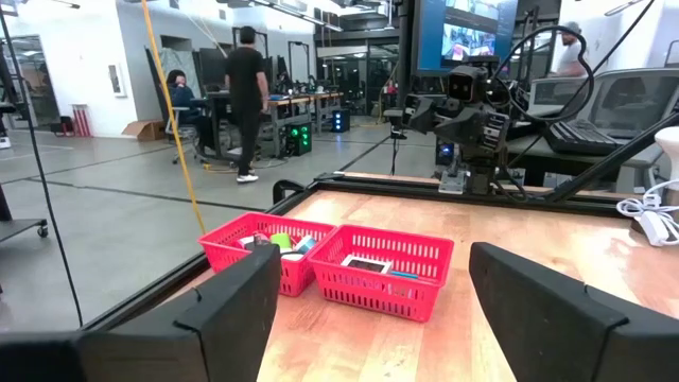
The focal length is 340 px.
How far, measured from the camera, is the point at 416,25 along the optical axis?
1.089 metres

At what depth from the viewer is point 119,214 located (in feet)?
9.623

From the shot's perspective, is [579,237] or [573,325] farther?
[579,237]

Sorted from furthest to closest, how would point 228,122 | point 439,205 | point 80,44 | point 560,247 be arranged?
point 80,44, point 228,122, point 439,205, point 560,247

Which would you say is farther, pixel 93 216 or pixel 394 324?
pixel 93 216

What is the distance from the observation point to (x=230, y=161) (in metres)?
4.566

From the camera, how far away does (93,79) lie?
221.70 inches

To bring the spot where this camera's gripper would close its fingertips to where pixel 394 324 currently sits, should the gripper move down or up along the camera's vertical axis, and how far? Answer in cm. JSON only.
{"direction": "down", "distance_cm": 11.9}

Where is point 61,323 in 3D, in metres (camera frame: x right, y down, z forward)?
(-1.351, 0.617, 1.632)

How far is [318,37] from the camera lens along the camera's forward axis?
5.726 m

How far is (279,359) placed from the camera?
0.322 meters

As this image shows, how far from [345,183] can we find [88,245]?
7.932 feet

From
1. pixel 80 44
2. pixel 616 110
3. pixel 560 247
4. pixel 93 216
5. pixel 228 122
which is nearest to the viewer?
pixel 560 247

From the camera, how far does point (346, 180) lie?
85.0 cm

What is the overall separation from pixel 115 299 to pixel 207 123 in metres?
3.236

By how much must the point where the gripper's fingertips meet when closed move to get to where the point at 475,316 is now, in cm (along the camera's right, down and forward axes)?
(13.6, 11.5, 26.6)

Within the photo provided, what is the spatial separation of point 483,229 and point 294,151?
4.618 m

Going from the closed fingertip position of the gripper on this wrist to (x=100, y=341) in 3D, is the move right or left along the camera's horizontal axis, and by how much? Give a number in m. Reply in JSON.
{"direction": "left", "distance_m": 0.037}

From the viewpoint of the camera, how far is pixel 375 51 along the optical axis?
5.694 metres

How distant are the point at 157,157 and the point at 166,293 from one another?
5.208m

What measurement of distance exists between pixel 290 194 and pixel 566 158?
0.694 metres

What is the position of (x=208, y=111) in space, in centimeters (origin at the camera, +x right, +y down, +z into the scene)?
(-177.9, -109.7, 454.9)

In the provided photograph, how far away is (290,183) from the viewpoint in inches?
29.91

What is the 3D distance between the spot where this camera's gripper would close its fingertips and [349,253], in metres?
0.376

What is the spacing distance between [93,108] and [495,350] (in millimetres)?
7208

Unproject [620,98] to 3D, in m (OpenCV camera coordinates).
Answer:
(1.135, -0.394, 1.389)

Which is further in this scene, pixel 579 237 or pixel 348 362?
pixel 579 237
